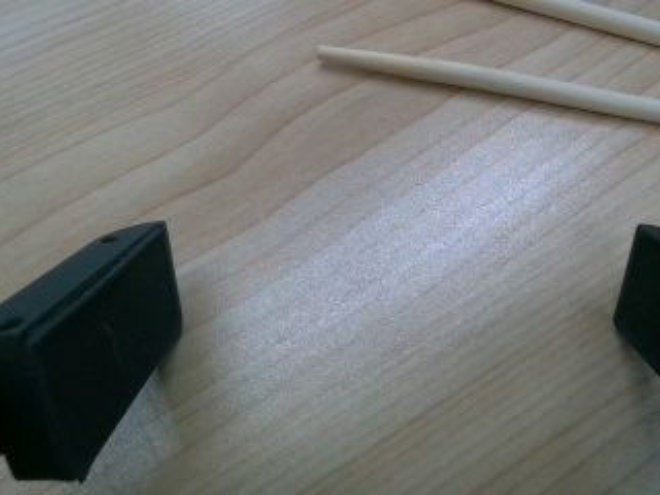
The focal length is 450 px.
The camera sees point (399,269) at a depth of 102 millimeters.
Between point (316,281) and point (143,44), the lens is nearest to point (316,281).
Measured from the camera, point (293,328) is 99 millimeters away.
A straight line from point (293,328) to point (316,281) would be 12 millimeters long.
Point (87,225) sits 111 millimeters from the camera.
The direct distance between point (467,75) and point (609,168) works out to 45 millimeters.
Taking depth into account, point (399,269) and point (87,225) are 75 millimeters apart.
